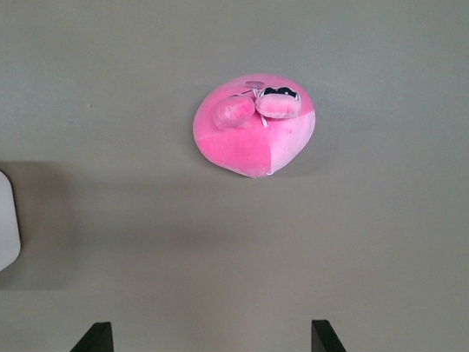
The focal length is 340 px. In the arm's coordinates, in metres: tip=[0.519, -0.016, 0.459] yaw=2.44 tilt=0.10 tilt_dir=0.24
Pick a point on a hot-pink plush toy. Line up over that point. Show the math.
Hot-pink plush toy: pixel (254, 122)
Where the gripper would land: (241, 186)
Error right in the picture ≈ 0.022 m
Error up in the picture ≈ 0.105 m
Picture right, in the arm's axes = (cos(yaw), sin(yaw)) = (cos(2.44), sin(2.44)) = (-0.764, 0.645)
Picture up, in the arm's axes = (-sin(yaw), cos(yaw)) = (-0.645, -0.764)
Move = error right * picture right + error up * picture up = 0.022 * (-0.764, 0.645) + 0.105 * (-0.645, -0.764) = (-0.085, -0.066) m
Target = tip + move = (0.519, -0.016) + (-0.085, -0.066) = (0.434, -0.082) m
Length of the move = sqrt((-0.085)^2 + (-0.066)^2) = 0.108 m
Lined up already (within 0.02 m)? 0.108 >= 0.02, so no
